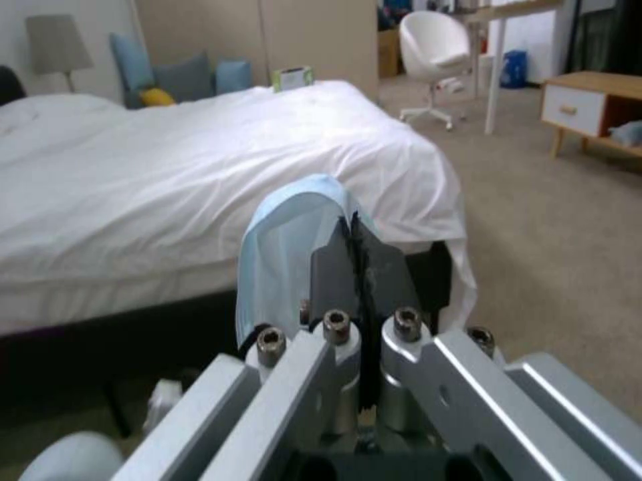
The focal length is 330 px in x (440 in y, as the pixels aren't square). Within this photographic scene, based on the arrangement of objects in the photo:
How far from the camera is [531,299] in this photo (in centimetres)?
123.4

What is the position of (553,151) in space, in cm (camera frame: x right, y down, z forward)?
(168.4, -49.0, 234.7)

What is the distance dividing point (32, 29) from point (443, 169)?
8.457ft

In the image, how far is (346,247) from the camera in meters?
0.127

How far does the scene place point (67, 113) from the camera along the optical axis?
1.651 metres

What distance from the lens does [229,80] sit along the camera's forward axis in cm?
365.0

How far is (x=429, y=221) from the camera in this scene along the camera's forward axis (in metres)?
0.864

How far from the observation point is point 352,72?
13.454ft

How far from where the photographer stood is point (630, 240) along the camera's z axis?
4.709 ft

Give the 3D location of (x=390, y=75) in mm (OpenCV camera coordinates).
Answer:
(1120, -2024, 5278)

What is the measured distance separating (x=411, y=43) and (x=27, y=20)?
288.7 centimetres

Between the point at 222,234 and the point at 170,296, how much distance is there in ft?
0.665

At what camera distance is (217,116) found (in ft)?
4.993

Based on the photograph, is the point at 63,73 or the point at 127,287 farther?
the point at 63,73

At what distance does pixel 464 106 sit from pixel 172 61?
3.454 meters

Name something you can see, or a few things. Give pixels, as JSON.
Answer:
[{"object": "mask", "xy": [287, 260]}]

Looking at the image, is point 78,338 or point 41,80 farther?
point 41,80

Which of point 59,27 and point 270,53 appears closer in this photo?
point 59,27
